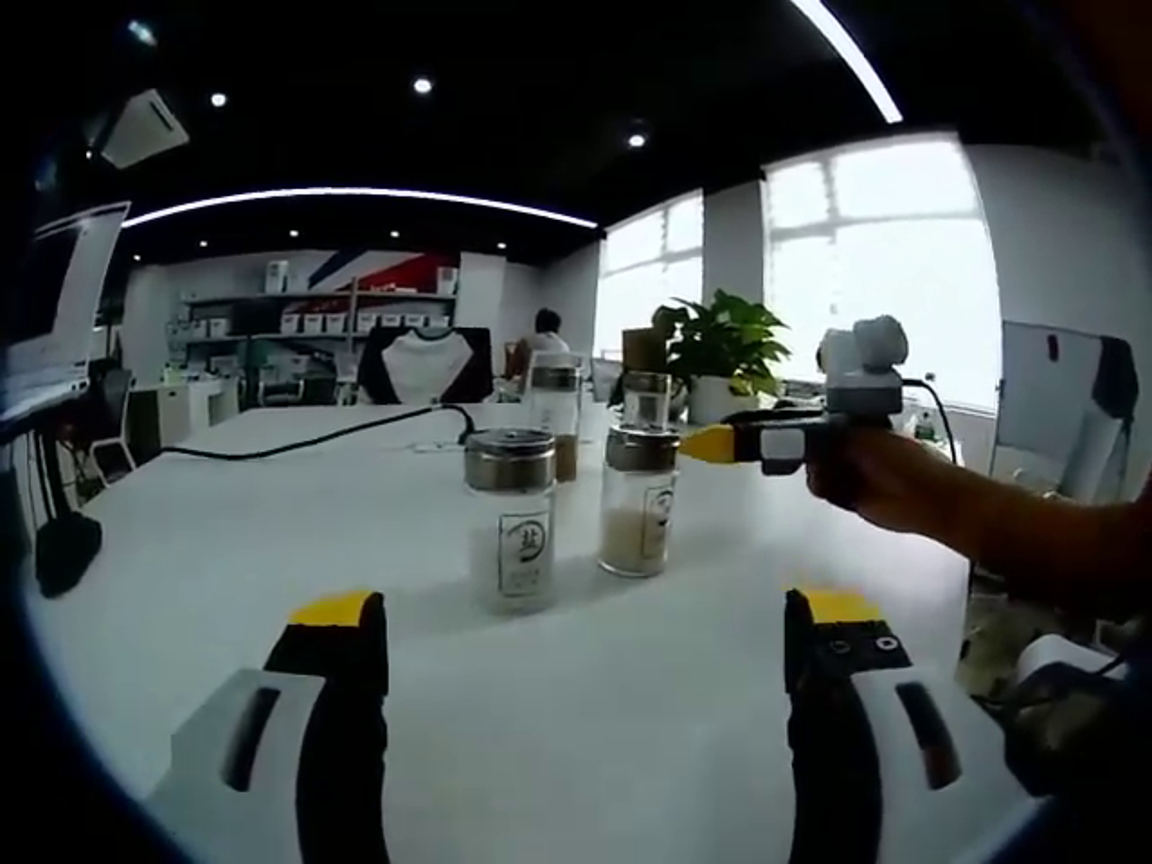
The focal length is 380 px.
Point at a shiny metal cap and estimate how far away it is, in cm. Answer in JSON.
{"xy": [546, 377], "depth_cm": 38.7}
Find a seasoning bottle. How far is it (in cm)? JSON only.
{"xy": [638, 454], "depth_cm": 20.9}
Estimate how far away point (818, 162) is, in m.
1.83
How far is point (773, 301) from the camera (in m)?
2.40
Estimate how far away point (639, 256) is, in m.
3.67
